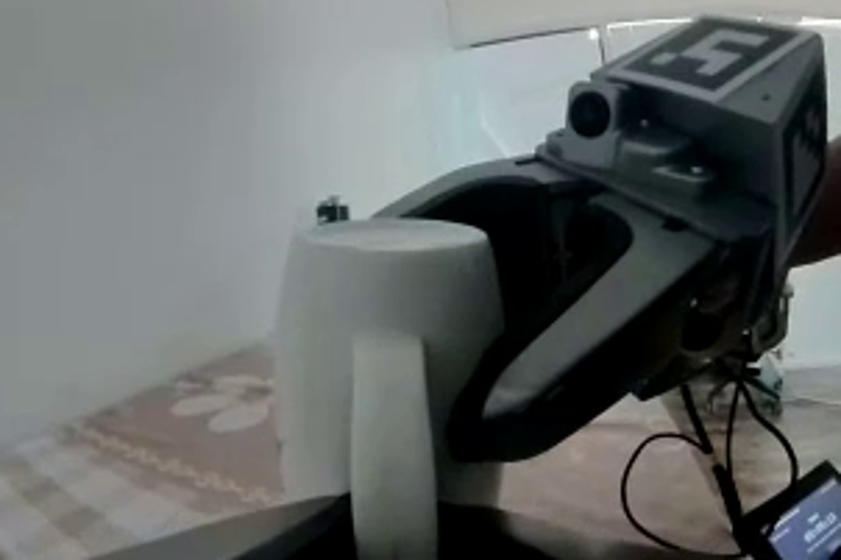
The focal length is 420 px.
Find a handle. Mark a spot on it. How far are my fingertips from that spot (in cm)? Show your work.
Where the fingertips would meet: at (430, 479), depth: about 11.0 cm
Handle: at (391, 455), depth: about 8.6 cm
Forward = object depth - fingertip depth = 8.6 - 11.0 = -2.4 cm
Right of the fingertips: about -1.0 cm
Down from the fingertips: about -1.7 cm
Distance = sqrt(forward^2 + right^2 + down^2) = sqrt((-2.4)^2 + (-1.0)^2 + (-1.7)^2) = 3.1 cm
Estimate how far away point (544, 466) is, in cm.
29.5
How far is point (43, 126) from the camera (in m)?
0.382
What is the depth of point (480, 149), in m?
2.810
